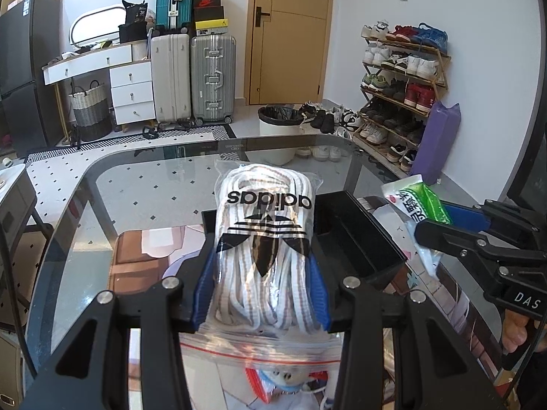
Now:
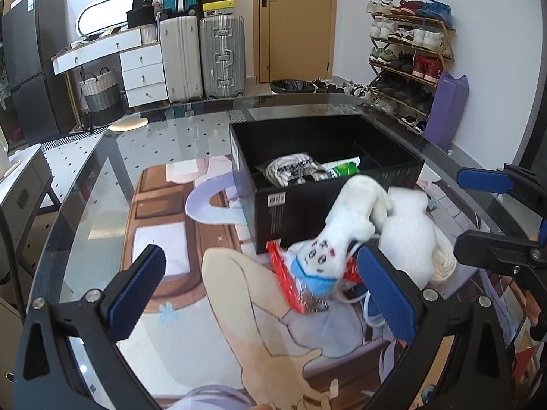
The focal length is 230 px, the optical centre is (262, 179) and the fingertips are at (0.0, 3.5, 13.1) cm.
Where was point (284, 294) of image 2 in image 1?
[252, 387]
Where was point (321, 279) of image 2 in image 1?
[288, 387]
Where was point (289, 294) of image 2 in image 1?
[257, 388]
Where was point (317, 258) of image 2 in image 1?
[282, 373]
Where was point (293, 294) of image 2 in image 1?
[260, 389]
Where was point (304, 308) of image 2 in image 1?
[269, 398]
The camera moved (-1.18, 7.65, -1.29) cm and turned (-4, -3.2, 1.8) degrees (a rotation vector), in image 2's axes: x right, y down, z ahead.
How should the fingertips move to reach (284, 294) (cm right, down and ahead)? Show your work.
Match in image 1: (252, 387)
Lens distortion: too large to triangulate
Estimated depth ≈ 15.7 cm
Right of the camera ≈ 1.7 cm
Down from the camera ≈ 8.7 cm
Offset = (right, down, depth) - fingertips = (1.7, 8.7, 15.7) - (0.0, 3.5, 13.1) = (1.7, 5.2, 2.6) cm
Between the fingers? no
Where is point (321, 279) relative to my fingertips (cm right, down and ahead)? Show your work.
Match in image 1: (288, 387)
Lens distortion: too large to triangulate
Estimated depth ≈ 13.0 cm
Right of the camera ≈ 3.7 cm
Down from the camera ≈ 6.3 cm
Offset = (right, down, depth) - fingertips = (3.7, 6.3, 13.0) - (0.0, 3.5, 13.1) = (3.7, 2.8, -0.1) cm
Between the fingers? no
